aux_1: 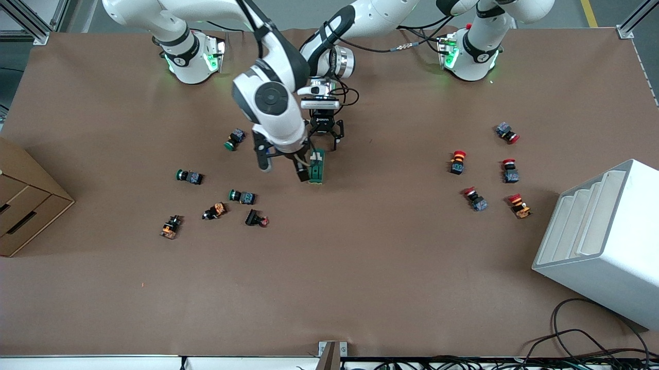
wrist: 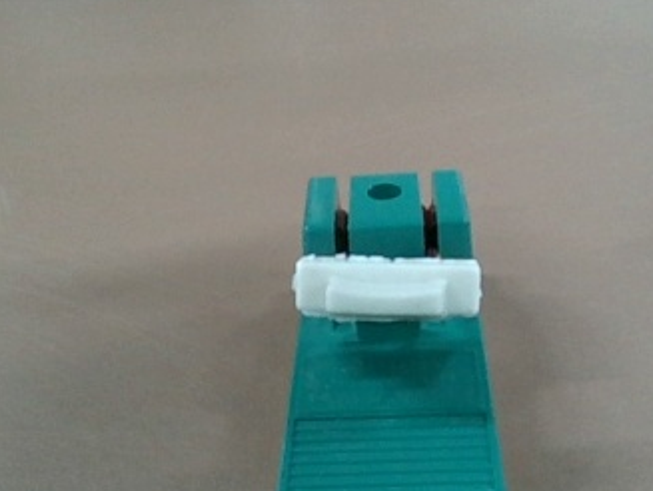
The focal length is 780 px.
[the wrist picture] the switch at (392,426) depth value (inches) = 6.0
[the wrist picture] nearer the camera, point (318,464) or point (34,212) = point (318,464)
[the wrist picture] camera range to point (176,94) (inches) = 15.9
